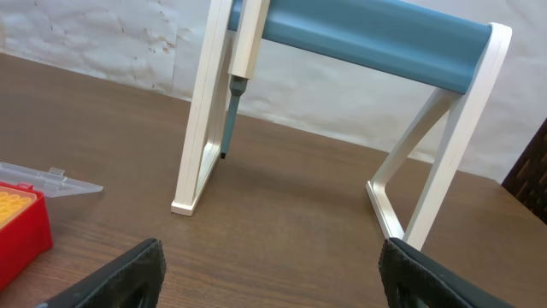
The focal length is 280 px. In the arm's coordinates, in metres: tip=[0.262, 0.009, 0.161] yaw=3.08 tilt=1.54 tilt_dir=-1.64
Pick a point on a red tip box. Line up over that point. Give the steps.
Red tip box: at (26, 231)
Spot straight below the gripper: below the image
Error right in the image ≈ -0.174 m
Error up in the image ≈ 0.090 m
Image right, in the arm's axes = (cos(yaw), sin(yaw)) = (cos(3.08), sin(3.08)) = (-0.998, 0.062)
Image up, in the arm's axes = (-sin(yaw), cos(yaw)) = (-0.062, -0.998)
Move = error right × image right + error up × image up = -0.174 × (-0.998, 0.062) + 0.090 × (-0.062, -0.998) = (0.168, -0.101) m
Target = tip + move = (0.262, 0.009) + (0.168, -0.101) = (0.430, -0.092) m
Distance to move = √(0.168² + (-0.101)²) = 0.196 m
Lined up before the move (within 0.02 m)? 0.196 ≥ 0.02, so no
